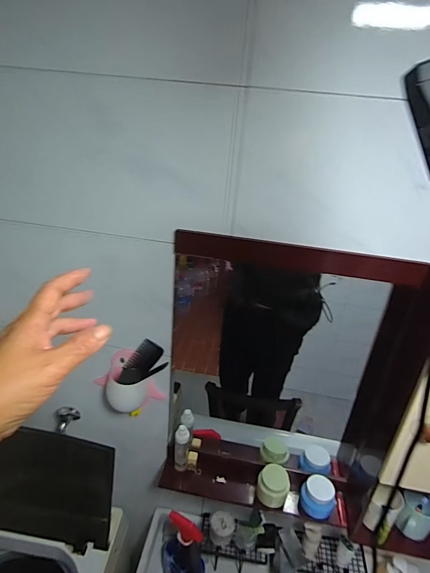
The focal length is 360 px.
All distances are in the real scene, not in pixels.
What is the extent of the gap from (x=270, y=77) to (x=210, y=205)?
0.25 meters

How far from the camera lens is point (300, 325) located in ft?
5.11

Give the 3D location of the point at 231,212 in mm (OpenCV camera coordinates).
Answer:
(34, -149, 715)

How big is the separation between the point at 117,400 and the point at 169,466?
0.882ft

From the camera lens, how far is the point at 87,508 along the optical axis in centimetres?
109.0

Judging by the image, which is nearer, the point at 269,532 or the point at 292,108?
the point at 292,108

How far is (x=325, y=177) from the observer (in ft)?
2.28

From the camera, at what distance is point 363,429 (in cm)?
99.9

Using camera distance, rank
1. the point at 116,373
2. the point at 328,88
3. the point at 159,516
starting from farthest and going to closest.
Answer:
the point at 159,516 > the point at 116,373 > the point at 328,88

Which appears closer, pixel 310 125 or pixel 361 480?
pixel 310 125

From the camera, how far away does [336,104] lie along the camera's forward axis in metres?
0.63

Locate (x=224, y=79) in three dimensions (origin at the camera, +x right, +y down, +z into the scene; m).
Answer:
(0.015, -0.356, 0.610)

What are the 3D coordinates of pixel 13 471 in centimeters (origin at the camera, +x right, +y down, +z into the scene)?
(-68.2, 62.7, 120.5)

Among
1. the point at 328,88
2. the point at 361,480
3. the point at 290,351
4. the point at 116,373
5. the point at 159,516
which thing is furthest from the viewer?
the point at 290,351

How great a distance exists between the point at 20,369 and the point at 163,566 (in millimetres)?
1132

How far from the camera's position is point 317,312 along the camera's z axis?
1465 mm

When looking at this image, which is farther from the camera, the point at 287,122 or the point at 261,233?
the point at 261,233

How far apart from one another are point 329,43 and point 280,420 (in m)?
1.51

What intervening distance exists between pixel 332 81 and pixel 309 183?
17.4 cm

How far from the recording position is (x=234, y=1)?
0.57m

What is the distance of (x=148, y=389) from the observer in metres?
0.95

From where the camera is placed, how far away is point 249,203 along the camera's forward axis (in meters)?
0.71

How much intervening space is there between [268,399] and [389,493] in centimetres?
97.3
